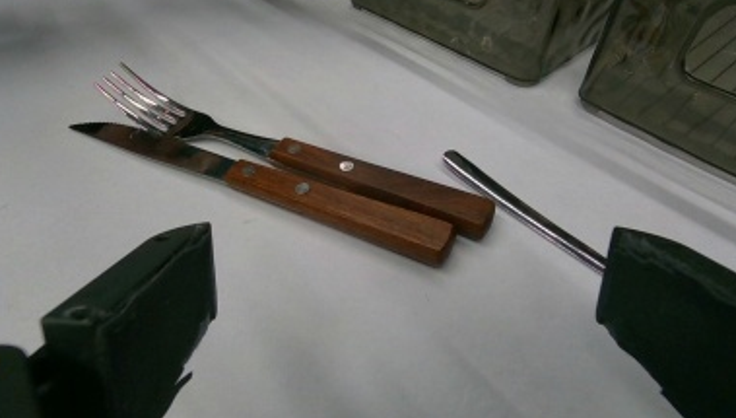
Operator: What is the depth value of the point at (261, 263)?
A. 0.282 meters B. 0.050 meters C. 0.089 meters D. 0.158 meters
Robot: D
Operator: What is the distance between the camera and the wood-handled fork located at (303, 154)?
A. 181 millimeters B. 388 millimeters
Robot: A
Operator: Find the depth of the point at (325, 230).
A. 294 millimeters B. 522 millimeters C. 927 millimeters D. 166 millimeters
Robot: D
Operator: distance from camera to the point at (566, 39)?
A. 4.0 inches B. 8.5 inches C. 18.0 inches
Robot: B
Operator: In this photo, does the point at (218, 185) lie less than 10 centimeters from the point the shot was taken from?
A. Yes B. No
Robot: B
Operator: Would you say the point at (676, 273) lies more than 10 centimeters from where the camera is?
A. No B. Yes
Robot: A
